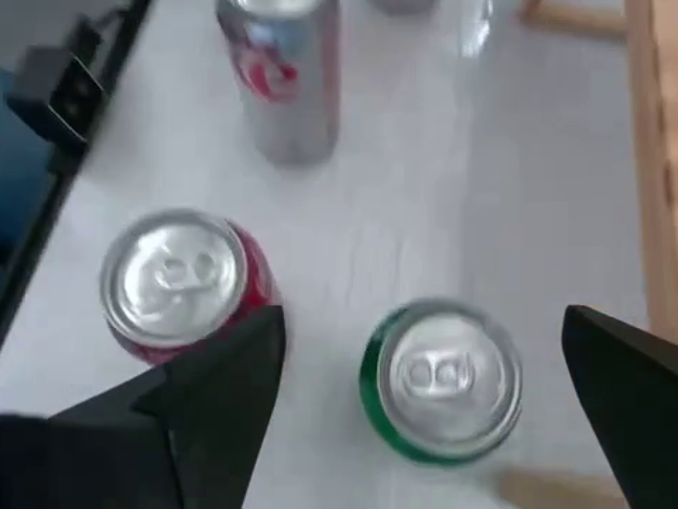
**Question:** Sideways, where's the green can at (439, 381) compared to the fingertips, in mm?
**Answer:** right by 9mm

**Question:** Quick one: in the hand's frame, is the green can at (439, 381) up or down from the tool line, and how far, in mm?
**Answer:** down by 47mm

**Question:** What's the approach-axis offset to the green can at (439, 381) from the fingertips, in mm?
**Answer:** about 46mm

